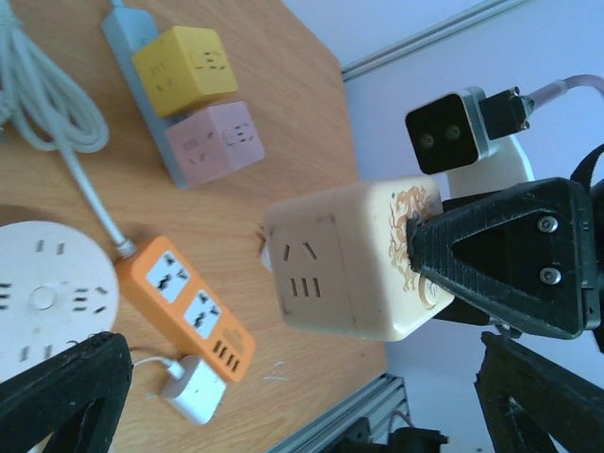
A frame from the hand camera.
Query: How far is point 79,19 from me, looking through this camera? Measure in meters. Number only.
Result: 0.324
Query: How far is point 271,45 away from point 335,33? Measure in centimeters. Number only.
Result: 24.8
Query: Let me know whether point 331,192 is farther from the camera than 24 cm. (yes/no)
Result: no
